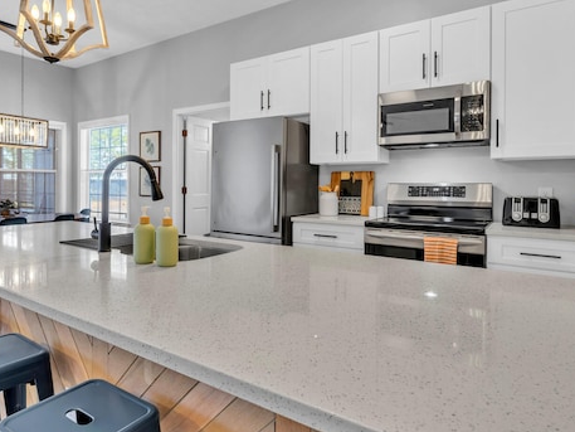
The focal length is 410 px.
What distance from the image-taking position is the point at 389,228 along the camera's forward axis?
299 centimetres

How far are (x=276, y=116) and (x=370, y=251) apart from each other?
1.47m

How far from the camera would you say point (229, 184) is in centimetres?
376

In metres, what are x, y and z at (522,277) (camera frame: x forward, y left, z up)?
(1.44, -0.77, -0.20)

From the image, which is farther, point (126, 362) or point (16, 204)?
point (16, 204)

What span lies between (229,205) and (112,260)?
2.21m

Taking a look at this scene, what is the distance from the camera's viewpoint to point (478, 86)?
287cm

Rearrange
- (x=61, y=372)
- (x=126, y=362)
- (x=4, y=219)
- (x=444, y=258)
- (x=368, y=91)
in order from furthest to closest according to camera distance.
(x=4, y=219) → (x=368, y=91) → (x=444, y=258) → (x=61, y=372) → (x=126, y=362)

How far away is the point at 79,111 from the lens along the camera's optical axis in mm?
6076

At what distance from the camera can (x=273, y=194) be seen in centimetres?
346

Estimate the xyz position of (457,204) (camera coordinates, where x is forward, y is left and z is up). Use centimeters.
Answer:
(333, -132, 10)

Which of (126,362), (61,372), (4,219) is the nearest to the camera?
(126,362)

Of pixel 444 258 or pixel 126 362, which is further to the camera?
pixel 444 258

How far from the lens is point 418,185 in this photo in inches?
137

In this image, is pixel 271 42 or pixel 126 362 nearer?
pixel 126 362

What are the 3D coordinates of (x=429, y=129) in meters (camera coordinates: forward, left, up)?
(3.06, -1.03, 0.64)

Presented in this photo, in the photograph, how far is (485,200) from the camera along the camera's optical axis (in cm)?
324

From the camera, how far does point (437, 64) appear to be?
3.03 metres

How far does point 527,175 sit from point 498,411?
9.74ft

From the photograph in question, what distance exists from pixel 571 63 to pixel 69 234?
10.4ft

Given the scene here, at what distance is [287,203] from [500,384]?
2.85 m

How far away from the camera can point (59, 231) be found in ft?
7.78

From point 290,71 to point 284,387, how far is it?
338 cm
